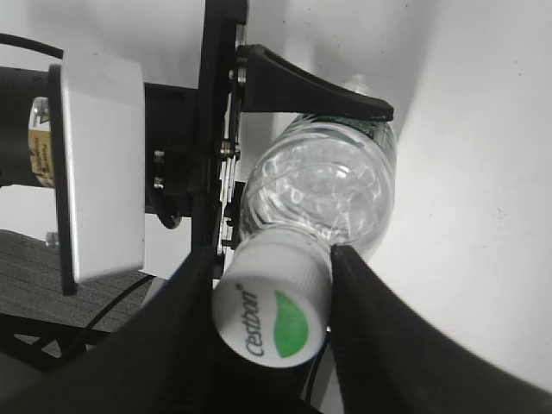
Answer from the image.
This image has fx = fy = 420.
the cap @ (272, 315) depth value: 108 mm
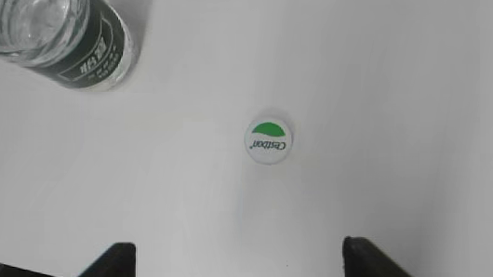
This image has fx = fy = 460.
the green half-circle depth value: 296 mm
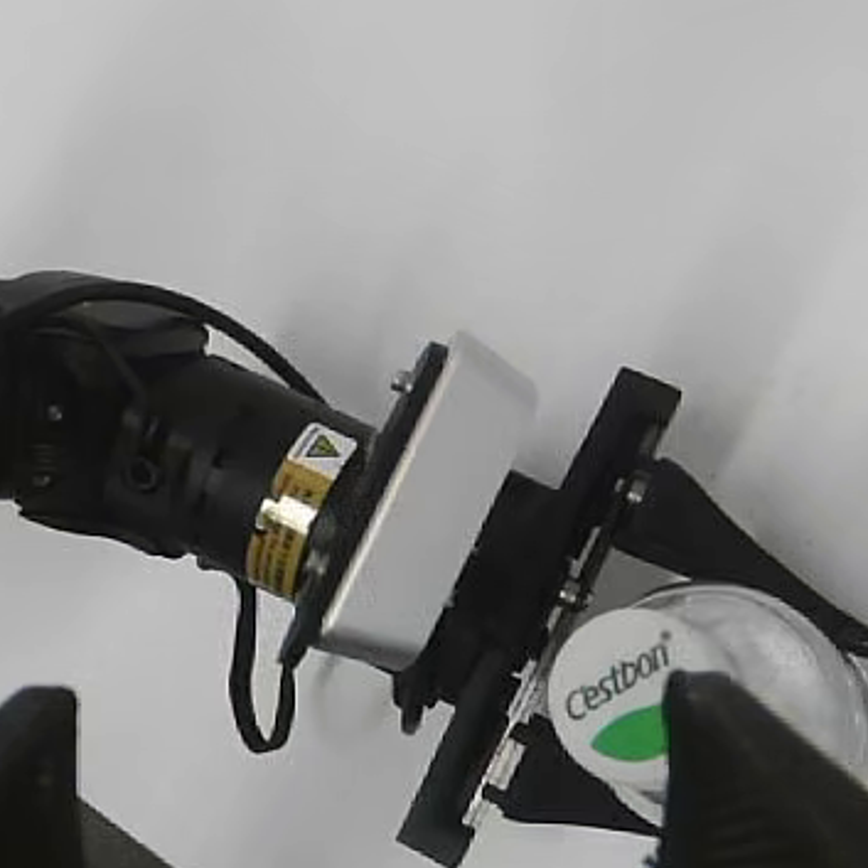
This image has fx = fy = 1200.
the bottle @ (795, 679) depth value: 262 mm
